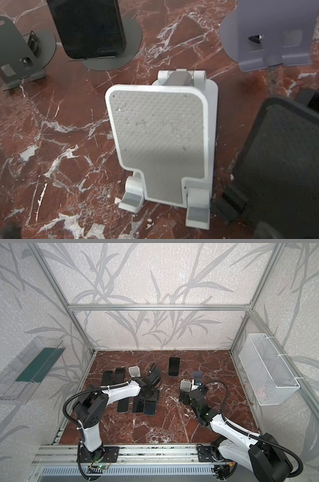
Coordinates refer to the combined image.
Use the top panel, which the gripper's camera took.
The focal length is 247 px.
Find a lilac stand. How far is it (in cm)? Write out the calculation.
Location: (282, 18)
Edges: (236, 5), (316, 20)
Span in pixels = sqrt((316 - 236)^2 + (20 - 5)^2) = 81 px
Real span ≈ 6.5 cm
Depth = focal length * real span / span in pixels = 247 * 6.5 / 81 = 19.8 cm
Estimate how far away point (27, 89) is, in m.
0.322
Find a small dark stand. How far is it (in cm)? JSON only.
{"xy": [13, 51], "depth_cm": 30.6}
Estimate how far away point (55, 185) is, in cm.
24.2
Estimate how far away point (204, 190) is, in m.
0.176
